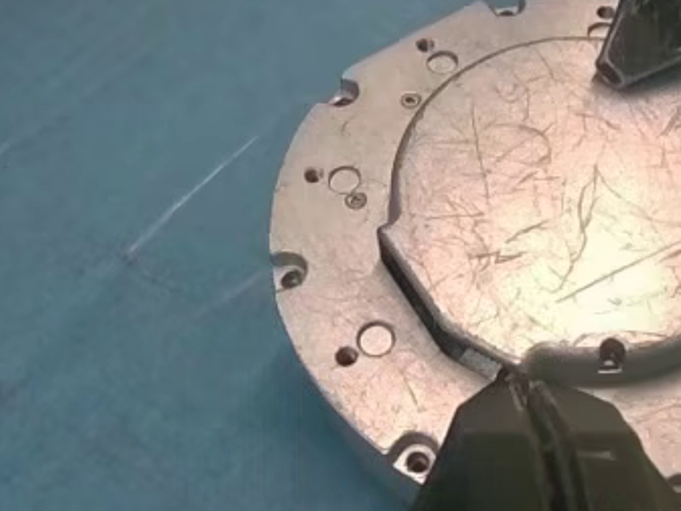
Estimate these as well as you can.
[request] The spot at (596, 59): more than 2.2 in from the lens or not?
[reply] yes
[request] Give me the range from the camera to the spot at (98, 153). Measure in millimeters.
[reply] 210 mm
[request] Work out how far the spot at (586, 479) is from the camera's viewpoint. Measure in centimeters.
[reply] 6.8 cm
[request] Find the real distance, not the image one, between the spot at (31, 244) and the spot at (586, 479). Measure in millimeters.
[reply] 158 mm
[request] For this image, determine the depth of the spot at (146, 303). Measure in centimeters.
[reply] 17.4 cm
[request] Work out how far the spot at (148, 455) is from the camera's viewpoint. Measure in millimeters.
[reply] 150 mm
